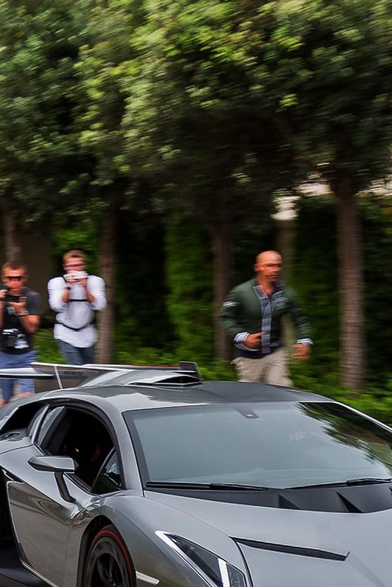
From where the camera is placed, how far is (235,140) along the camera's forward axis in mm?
14227

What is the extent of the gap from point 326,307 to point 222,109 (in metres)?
3.53

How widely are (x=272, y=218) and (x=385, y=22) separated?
5.92m

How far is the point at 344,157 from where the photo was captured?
13382 mm

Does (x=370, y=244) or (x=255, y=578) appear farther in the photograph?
(x=370, y=244)

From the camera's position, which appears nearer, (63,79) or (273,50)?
(273,50)

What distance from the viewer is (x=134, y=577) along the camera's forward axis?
4650 mm

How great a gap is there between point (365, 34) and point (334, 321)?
409cm

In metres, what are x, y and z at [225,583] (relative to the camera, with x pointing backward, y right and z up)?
(-4.34, 0.10, -1.03)

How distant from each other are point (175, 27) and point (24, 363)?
3870 millimetres

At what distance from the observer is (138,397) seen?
5.83 m

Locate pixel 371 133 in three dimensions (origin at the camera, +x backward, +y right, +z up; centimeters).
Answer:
(-1294, 184, 168)

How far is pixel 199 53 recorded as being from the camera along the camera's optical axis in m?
13.0

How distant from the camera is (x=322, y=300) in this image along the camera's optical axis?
15.5 m

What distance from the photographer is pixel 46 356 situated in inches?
773

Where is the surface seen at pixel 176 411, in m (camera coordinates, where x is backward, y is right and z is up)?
(-5.63, -0.09, -0.55)

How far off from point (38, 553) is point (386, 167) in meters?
8.66

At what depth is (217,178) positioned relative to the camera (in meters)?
14.7

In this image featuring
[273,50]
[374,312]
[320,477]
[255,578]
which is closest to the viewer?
[255,578]

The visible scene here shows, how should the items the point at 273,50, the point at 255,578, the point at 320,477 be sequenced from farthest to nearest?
the point at 273,50 → the point at 320,477 → the point at 255,578

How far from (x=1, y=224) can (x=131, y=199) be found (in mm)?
9698

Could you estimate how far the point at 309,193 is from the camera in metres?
15.7

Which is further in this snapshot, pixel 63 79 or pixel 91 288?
pixel 63 79
